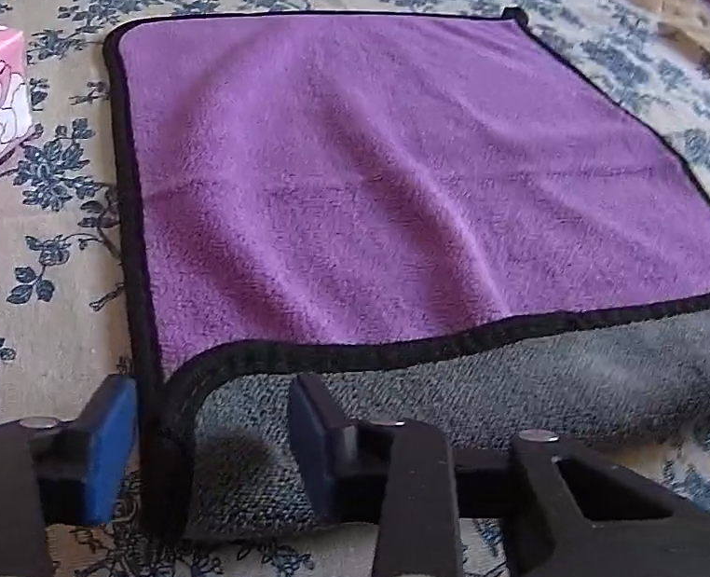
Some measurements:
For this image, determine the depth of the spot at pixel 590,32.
approx. 474 millimeters
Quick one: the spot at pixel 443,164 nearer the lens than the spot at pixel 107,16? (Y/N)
Y
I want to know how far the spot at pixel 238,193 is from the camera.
approx. 248 millimeters
